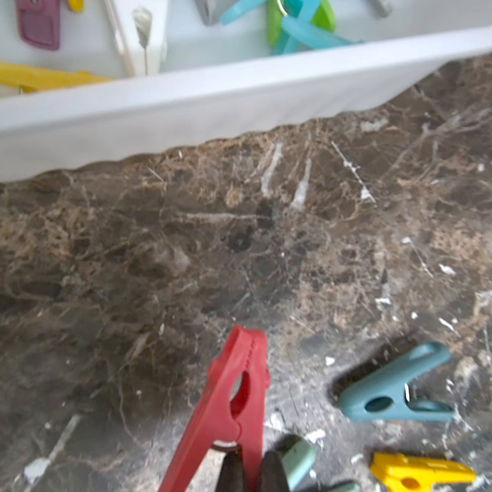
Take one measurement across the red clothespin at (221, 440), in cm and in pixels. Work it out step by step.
Real span ≈ 2.2 cm
Edges: (187, 426), (261, 457)
Apparent span = √((261 - 187)² + (457 - 426)²) = 80 px
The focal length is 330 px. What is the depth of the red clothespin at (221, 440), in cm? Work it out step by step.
Depth = focal length × real span / apparent span = 330 × 2.2 / 80 = 9.1 cm
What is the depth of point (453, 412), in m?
0.158
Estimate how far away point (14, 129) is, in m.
0.068
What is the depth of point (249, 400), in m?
0.087
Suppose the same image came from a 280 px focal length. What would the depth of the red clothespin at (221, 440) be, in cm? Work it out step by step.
Depth = focal length × real span / apparent span = 280 × 2.2 / 80 = 7.7 cm
